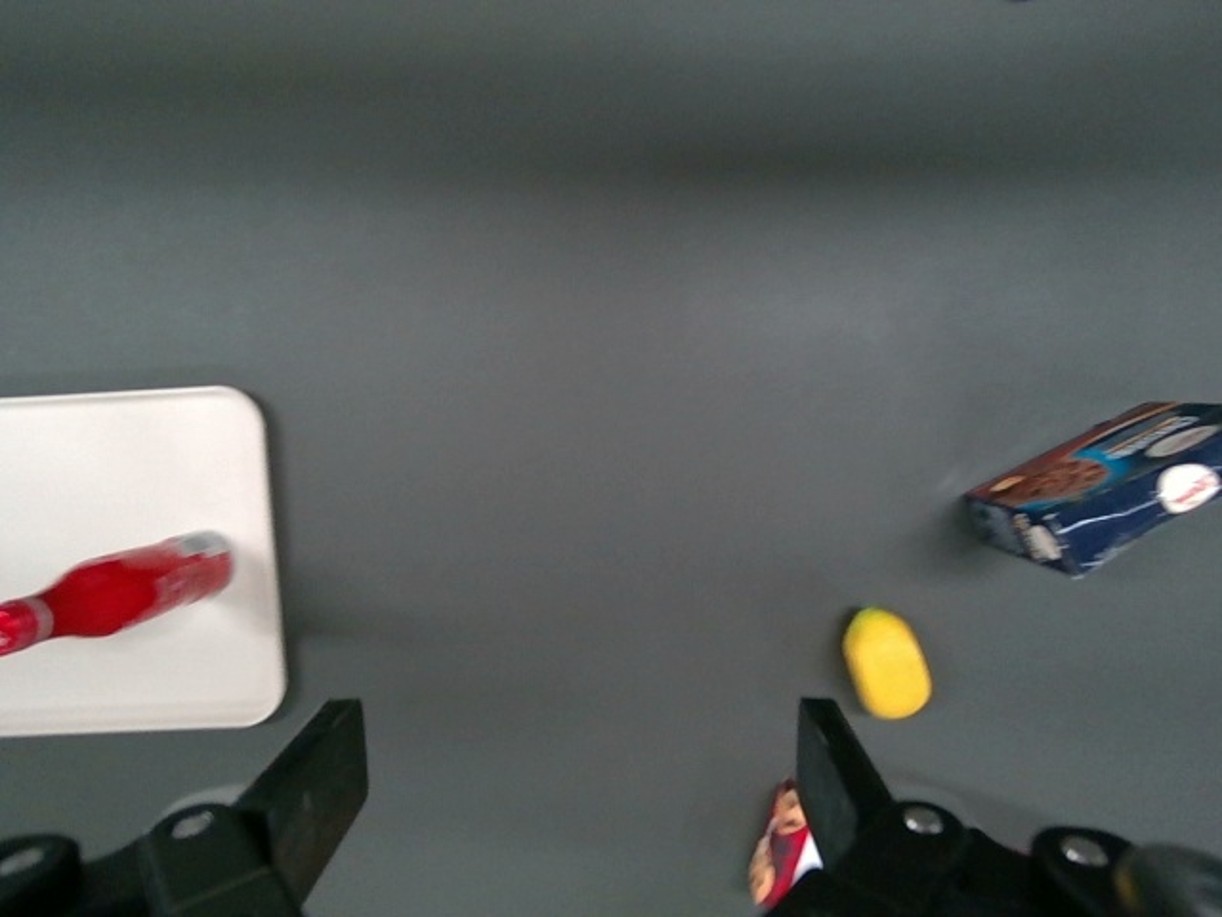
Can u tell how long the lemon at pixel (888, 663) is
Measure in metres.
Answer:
About 0.081 metres.
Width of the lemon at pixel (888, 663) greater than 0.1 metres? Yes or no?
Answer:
No.
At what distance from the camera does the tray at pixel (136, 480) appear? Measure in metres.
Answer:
About 0.577 metres.
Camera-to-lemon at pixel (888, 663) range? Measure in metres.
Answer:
About 0.526 metres.
